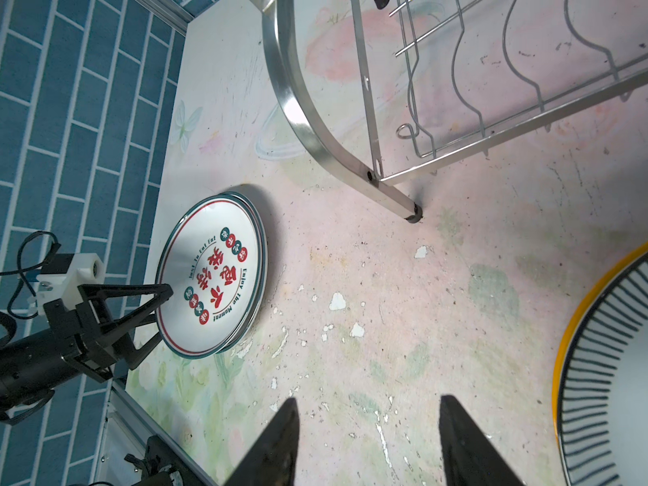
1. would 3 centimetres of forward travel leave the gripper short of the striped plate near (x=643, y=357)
Yes.
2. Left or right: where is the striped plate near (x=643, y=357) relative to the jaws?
Right.
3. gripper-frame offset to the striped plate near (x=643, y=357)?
Right 14.4 centimetres; down 2.0 centimetres; forward 4.1 centimetres.
